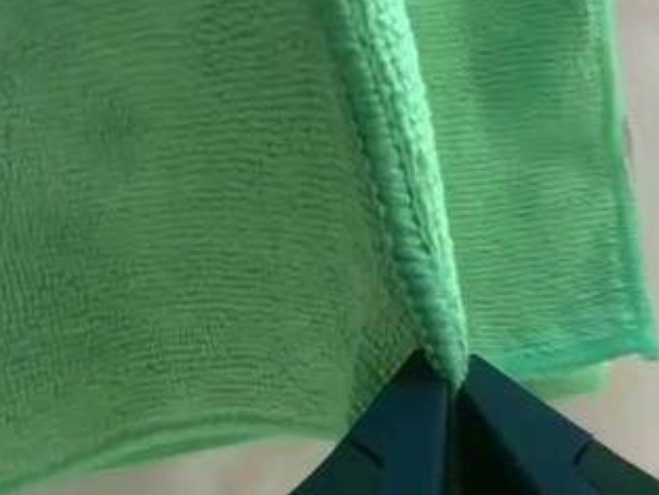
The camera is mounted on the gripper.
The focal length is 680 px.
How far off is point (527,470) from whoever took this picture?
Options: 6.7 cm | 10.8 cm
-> 6.7 cm
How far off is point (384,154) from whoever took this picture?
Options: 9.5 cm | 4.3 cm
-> 9.5 cm
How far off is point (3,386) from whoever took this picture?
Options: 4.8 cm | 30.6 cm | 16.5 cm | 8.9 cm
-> 16.5 cm
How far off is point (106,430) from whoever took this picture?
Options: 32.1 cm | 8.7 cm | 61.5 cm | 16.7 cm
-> 16.7 cm
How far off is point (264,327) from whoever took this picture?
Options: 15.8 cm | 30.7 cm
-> 15.8 cm
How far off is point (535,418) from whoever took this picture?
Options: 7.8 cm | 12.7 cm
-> 7.8 cm
